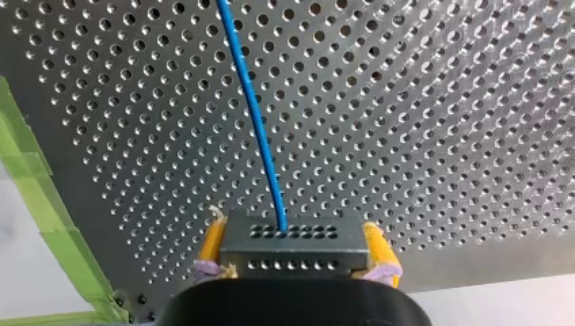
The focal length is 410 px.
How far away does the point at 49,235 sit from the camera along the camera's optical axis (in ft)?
1.424

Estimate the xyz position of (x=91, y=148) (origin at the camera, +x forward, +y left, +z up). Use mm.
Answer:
(380, 183, 24)

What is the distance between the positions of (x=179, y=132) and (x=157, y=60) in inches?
2.54

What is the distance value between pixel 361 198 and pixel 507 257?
0.579ft

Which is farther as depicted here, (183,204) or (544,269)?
(544,269)

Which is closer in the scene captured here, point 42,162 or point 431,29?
point 431,29

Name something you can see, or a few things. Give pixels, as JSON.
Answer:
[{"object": "dark connector", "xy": [294, 239]}]

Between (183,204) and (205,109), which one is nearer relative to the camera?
(205,109)

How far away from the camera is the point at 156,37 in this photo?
32.0cm

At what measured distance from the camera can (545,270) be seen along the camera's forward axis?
442 mm

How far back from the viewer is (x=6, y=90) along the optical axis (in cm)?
34.7

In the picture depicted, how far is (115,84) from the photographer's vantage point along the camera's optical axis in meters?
0.342

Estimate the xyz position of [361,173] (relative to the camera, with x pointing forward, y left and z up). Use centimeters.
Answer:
(38.2, -6.8, 0.1)

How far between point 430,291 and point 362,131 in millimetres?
221

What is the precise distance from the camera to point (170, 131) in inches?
14.29

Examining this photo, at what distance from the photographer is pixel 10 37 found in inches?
12.70

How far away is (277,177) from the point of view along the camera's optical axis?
0.391 meters

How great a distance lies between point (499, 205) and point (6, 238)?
51.3cm
